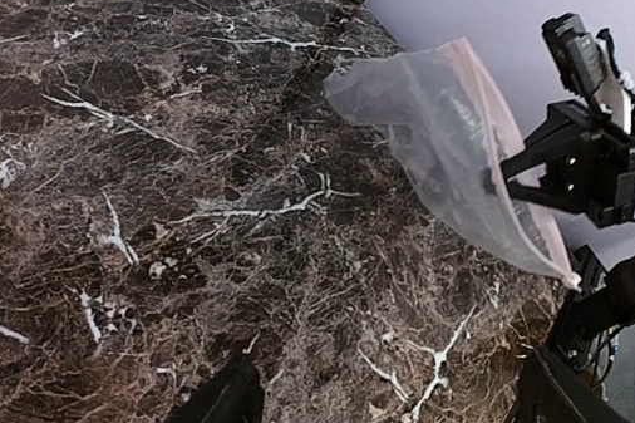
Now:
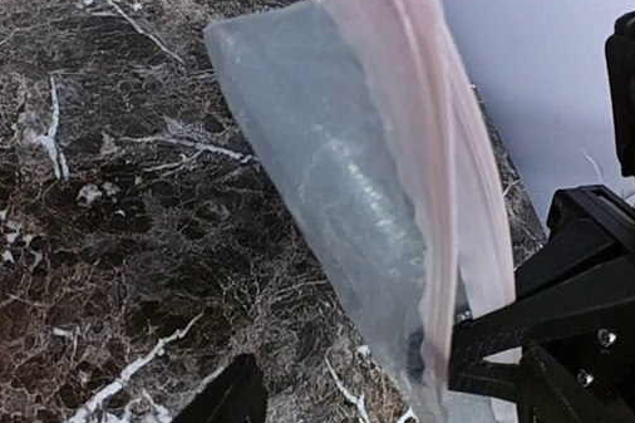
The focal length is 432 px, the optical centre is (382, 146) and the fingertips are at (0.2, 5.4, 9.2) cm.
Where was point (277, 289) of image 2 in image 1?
[310, 304]
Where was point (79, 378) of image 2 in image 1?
[182, 399]
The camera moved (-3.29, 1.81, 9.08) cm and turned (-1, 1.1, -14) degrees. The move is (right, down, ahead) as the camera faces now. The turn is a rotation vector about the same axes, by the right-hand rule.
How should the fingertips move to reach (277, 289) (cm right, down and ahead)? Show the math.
Same point in image 1: (310, 304)
Lens distortion: too large to triangulate
Depth by eye: about 28.0 cm
Right of the camera: about -7.2 cm
Down from the camera: about 9.8 cm
From the fingertips = (right, down, depth) - fingertips = (-7.2, 9.8, 28.0) - (0.2, 5.4, 9.2) = (-7.4, 4.4, 18.8) cm
Between the fingers? no
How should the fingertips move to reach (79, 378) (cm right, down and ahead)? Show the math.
Same point in image 1: (182, 399)
Lens distortion: too large to triangulate
Depth by eye: about 16.1 cm
Right of the camera: about -15.6 cm
Down from the camera: about 11.9 cm
From the fingertips = (right, down, depth) - fingertips = (-15.6, 11.9, 16.1) - (0.2, 5.4, 9.2) = (-15.8, 6.5, 6.9) cm
Between the fingers? no
